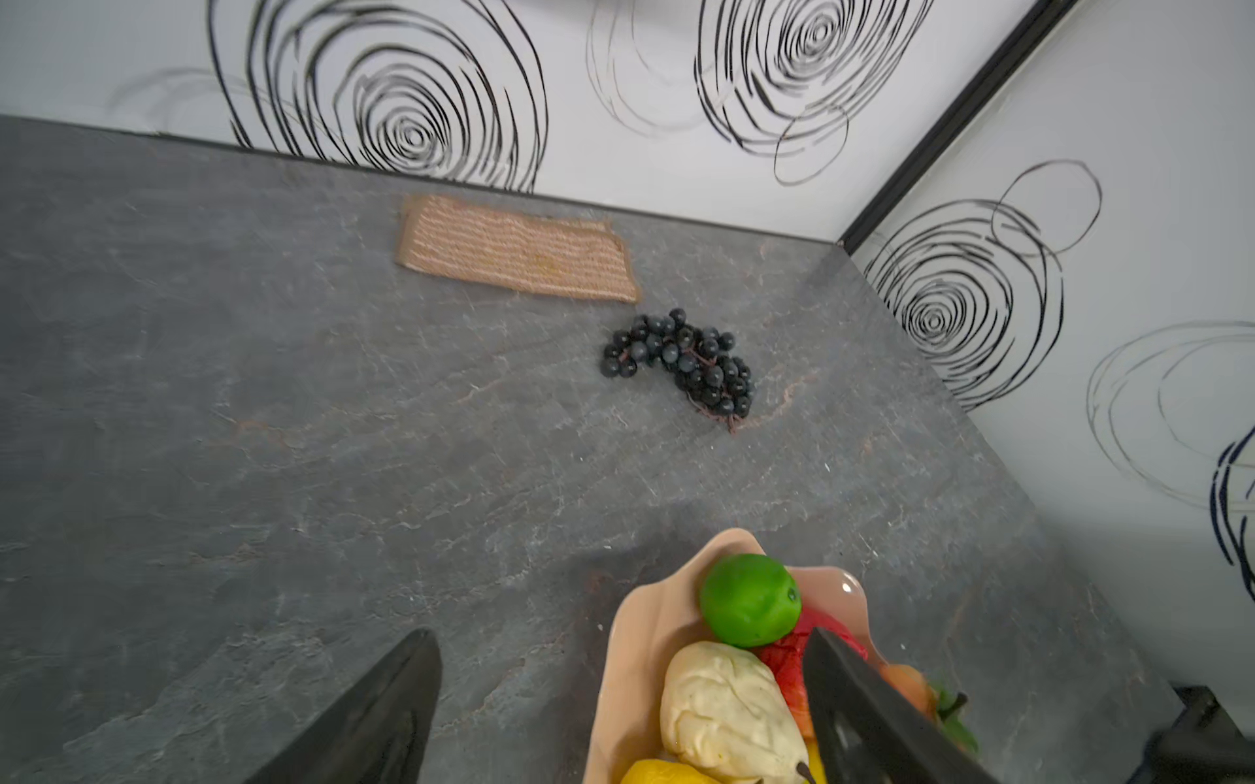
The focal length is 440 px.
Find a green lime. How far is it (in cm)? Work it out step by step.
Pixel: (752, 600)
Edges: (700, 608), (798, 591)
Apparent size = sqrt((798 - 700)**2 + (608 - 591)**2) = 99 px
Physical size ~ 6.0 cm
Distance = focal length * physical size / apparent size = 440 * 6.0 / 99 = 26.7 cm
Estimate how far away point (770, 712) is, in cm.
22.9
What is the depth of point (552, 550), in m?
0.321
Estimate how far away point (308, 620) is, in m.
0.249
